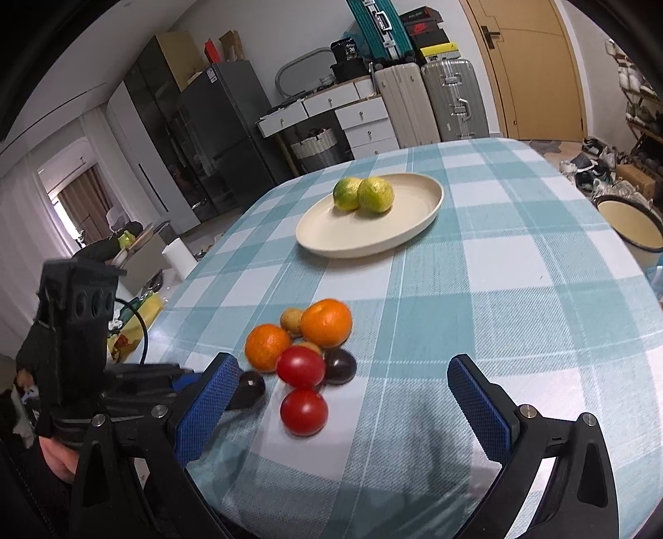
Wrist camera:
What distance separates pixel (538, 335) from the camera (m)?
0.163
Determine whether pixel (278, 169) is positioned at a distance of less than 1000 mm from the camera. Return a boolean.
false
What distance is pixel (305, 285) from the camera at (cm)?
32.7
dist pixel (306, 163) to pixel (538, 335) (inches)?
94.5
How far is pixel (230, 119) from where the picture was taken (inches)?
79.3
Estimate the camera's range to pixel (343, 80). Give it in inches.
61.0
